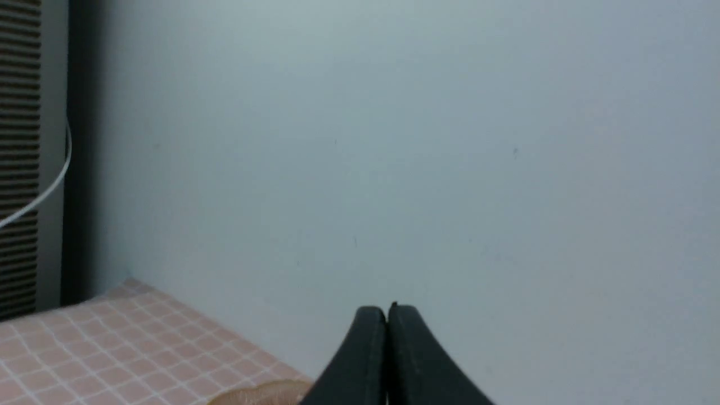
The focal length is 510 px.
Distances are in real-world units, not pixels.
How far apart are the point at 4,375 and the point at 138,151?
1.463ft

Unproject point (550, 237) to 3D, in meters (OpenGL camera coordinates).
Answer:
(0.204, -0.029, -0.580)

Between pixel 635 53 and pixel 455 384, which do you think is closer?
pixel 455 384

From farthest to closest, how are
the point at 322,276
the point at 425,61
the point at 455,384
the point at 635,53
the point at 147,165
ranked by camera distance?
1. the point at 147,165
2. the point at 322,276
3. the point at 425,61
4. the point at 635,53
5. the point at 455,384

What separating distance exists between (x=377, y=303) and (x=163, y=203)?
493 mm

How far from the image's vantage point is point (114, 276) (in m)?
1.101

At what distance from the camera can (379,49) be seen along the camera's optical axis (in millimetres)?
669

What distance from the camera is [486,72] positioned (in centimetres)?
59.5

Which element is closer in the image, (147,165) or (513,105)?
(513,105)

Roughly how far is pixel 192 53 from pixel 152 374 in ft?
1.716

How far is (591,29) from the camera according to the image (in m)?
0.530

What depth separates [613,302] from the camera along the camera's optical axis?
55.3 centimetres

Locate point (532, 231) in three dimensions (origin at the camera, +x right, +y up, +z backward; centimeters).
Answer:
(18.7, -2.3, -59.0)

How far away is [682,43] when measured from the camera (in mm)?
490

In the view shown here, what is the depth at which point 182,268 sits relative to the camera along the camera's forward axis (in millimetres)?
965

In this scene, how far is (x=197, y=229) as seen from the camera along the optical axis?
0.925 m

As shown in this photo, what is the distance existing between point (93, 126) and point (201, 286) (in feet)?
1.403
